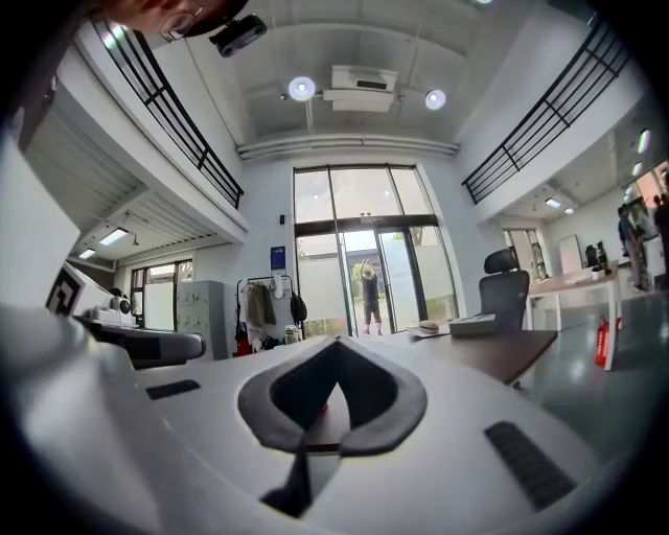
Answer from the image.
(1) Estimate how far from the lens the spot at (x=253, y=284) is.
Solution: about 2.49 m
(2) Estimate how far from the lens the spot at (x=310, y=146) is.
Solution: about 3.35 m
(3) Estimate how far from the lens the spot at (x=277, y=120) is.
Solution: about 3.29 m
